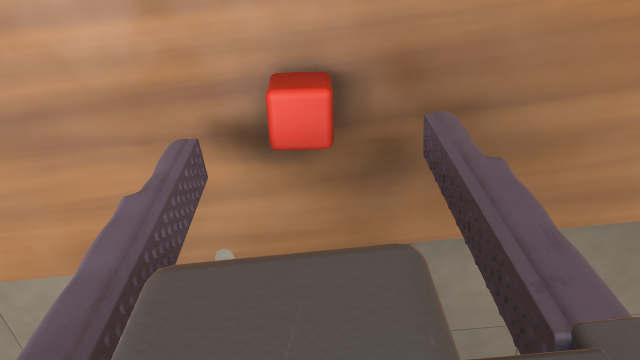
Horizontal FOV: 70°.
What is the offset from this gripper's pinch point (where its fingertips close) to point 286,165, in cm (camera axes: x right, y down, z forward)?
(-1.2, 0.6, 3.2)

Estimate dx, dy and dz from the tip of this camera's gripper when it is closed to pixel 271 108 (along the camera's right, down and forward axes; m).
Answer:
(-0.014, -0.013, -0.006)

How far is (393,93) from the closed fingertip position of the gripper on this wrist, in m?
0.043

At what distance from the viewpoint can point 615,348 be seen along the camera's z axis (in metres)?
0.071

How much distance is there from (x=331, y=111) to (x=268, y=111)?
22 mm

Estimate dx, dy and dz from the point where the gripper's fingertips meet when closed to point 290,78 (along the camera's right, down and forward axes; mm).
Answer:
(-8, -25, 2)

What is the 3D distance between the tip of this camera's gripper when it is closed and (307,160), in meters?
0.032

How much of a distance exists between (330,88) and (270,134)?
0.090ft

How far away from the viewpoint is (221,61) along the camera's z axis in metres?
0.177

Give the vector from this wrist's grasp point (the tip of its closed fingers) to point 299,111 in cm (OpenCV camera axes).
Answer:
(-0.5, -1.2, -0.6)

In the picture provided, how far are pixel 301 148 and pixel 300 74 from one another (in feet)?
0.094

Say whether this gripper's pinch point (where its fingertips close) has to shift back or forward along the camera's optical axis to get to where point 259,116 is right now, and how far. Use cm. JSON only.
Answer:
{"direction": "forward", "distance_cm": 2.1}

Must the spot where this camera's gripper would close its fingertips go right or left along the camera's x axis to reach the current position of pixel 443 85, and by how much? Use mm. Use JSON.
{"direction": "right", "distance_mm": 52}

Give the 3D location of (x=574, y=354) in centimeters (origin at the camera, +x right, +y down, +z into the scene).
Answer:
(3.4, 2.3, 6.1)

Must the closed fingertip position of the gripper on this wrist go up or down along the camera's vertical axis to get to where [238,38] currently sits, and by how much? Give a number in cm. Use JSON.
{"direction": "up", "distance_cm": 4.1}

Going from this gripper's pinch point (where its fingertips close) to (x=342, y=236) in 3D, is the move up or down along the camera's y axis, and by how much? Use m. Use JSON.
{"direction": "down", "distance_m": 0.039}

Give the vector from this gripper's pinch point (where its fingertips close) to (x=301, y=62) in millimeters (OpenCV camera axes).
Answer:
(-4, -33, 10)

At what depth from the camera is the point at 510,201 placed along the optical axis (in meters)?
0.109

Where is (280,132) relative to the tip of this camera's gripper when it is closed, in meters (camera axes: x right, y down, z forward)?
(-0.012, -0.005, -0.002)

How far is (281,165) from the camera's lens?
200 millimetres
